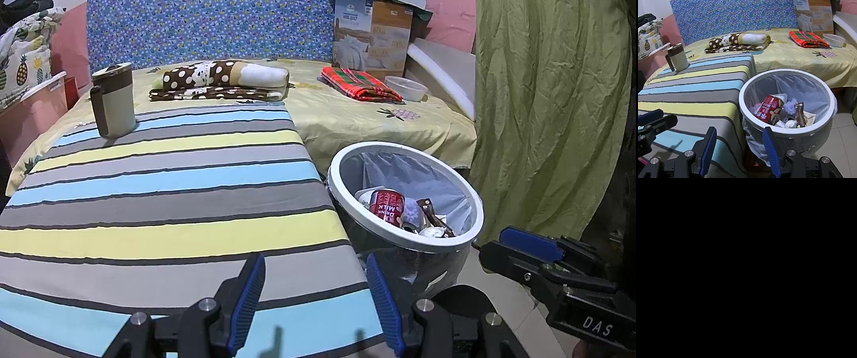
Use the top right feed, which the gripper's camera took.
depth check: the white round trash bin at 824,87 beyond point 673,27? No
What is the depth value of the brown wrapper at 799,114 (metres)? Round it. 0.26 metres
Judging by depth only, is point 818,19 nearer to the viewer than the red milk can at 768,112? No
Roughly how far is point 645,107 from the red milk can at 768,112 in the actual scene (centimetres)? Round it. 45 centimetres
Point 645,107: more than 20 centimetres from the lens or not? Yes
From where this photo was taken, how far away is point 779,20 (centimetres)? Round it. 133 centimetres
